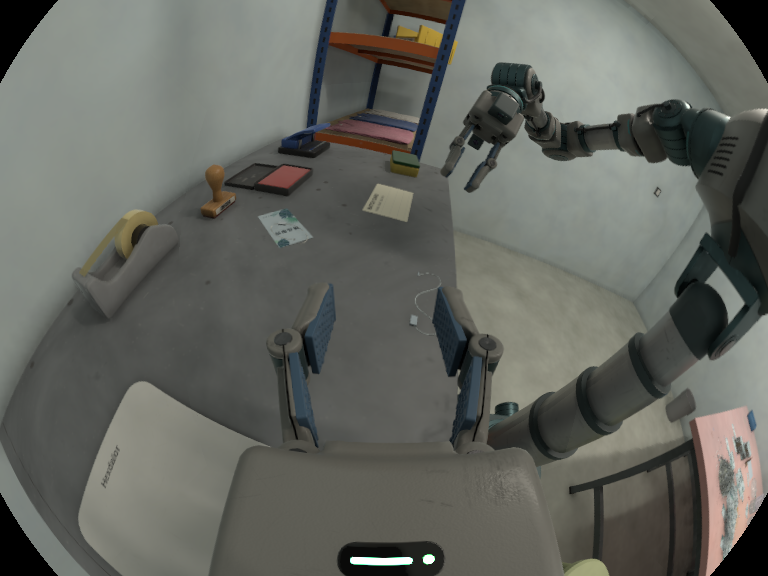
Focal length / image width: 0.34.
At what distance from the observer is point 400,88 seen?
147.1cm

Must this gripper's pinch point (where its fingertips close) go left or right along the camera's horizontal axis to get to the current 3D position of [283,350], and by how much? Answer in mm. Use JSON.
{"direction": "left", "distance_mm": 39}

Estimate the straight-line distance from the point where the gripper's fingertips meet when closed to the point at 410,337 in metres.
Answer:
0.132

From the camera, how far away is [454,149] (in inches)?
11.69

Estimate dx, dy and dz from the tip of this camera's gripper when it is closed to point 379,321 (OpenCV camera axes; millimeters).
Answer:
(-5, 20, 131)

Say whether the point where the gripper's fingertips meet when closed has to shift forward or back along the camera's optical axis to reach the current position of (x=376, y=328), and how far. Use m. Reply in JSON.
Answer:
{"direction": "forward", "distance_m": 0.124}

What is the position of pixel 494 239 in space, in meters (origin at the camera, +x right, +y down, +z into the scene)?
(0.988, -0.434, 2.178)

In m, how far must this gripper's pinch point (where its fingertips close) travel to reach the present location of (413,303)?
0.162

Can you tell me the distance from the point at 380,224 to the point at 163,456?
1.281ft

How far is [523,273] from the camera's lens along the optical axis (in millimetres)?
1983

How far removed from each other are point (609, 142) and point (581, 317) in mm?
1927

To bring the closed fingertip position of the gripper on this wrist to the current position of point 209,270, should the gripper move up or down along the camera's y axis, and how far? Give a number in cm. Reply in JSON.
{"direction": "up", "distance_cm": 3.5}

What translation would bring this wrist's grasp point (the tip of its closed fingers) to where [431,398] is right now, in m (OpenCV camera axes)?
(0.042, 0.084, 0.082)

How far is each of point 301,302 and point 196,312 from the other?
11.6 centimetres

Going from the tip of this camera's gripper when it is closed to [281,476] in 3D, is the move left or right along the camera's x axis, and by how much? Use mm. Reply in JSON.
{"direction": "left", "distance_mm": 22}

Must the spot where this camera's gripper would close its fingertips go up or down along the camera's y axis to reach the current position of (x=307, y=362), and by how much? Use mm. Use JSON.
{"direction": "down", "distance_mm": 20}

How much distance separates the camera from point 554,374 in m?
1.308

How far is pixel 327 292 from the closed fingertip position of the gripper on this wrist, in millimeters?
32

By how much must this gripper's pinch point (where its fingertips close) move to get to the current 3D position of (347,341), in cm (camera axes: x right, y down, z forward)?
(-3.5, 3.6, 10.7)

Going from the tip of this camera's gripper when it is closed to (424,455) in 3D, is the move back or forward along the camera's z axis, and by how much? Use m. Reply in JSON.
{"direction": "back", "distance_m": 0.084}
